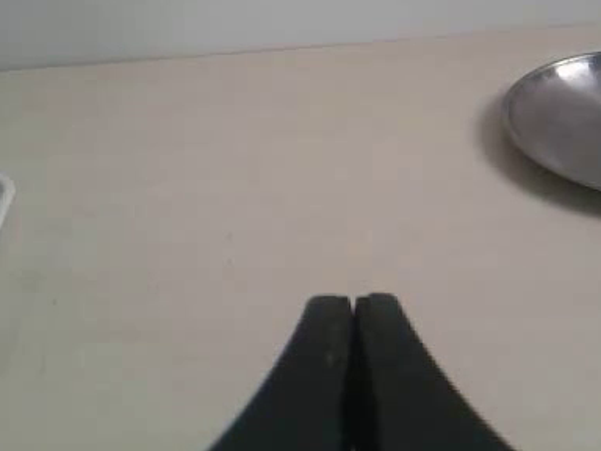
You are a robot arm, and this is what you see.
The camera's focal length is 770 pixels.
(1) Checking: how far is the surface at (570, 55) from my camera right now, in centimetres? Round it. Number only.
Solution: 62
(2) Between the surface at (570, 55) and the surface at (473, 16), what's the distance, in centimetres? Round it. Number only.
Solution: 9
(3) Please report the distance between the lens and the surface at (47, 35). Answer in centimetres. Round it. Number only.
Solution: 67
